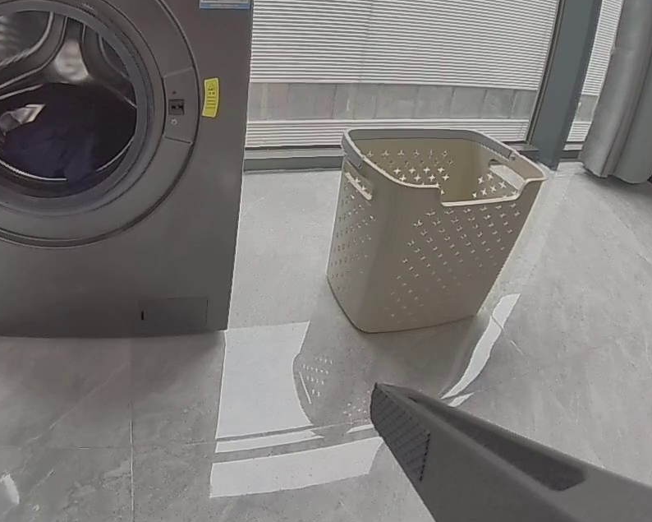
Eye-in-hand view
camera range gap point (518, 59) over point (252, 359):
894 millimeters
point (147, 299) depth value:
711 millimeters
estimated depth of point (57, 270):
610 millimeters
